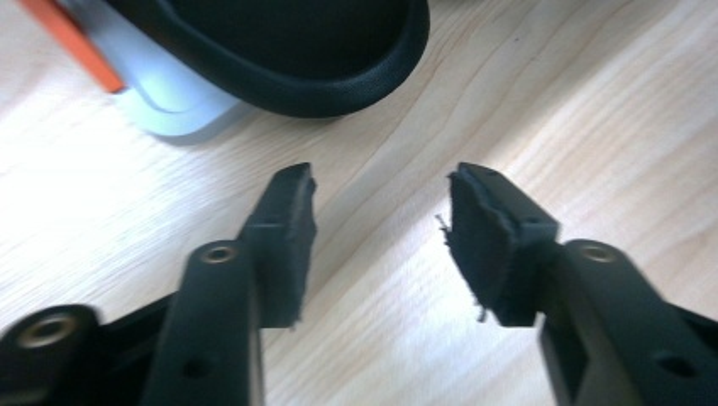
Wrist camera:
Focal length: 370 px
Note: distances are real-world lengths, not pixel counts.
Euclidean distance the spot at pixel (51, 70) to the spot at pixel (420, 49): 15.2cm
the spot at pixel (51, 70) camera distance: 15.2cm
sensor-to-spot at pixel (38, 114) distance: 14.9cm
the spot at pixel (546, 263) distance from viewpoint: 7.8cm
distance from camera to the spot at pixel (686, 73): 18.1cm
measured depth of the spot at pixel (569, 278): 6.9cm
